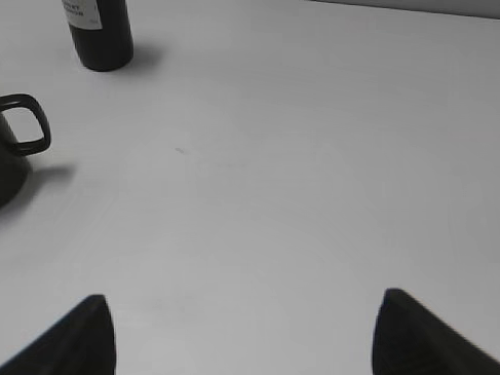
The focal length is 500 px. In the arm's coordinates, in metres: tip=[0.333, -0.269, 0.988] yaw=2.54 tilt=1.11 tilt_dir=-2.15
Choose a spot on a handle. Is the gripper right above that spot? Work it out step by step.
Handle: pixel (9, 102)
Where the gripper would land: below the image
Error right in the image ≈ -0.177 m
Error up in the image ≈ 0.258 m
Image right, in the arm's axes = (cos(yaw), sin(yaw)) = (cos(2.54), sin(2.54)) = (-0.824, 0.566)
Image up, in the arm's axes = (-sin(yaw), cos(yaw)) = (-0.566, -0.824)
Move = error right · image right + error up · image up = -0.177 · (-0.824, 0.566) + 0.258 · (-0.566, -0.824) = (0.000, -0.313) m
Goal = tip + move = (0.333, -0.269) + (0.000, -0.313) = (0.333, -0.582) m
Distance to move = √(0.000² + (-0.313)²) = 0.313 m
Lined up (within 0.02 m)? 0.313 ≥ 0.02, so no
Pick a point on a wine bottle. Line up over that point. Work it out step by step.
Wine bottle: pixel (99, 23)
Where the gripper would land: below the image
Error right in the image ≈ -0.139 m
Error up in the image ≈ 0.402 m
Image right, in the arm's axes = (cos(yaw), sin(yaw)) = (cos(2.54), sin(2.54)) = (-0.824, 0.566)
Image up, in the arm's axes = (-sin(yaw), cos(yaw)) = (-0.566, -0.824)
Move = error right · image right + error up · image up = -0.139 · (-0.824, 0.566) + 0.402 · (-0.566, -0.824) = (-0.113, -0.410) m
Goal = tip + move = (0.333, -0.269) + (-0.113, -0.410) = (0.220, -0.679) m
Distance to move = √((-0.113)² + (-0.410)²) = 0.425 m
Lined up before the move (within 0.02 m)? 0.425 ≥ 0.02, so no
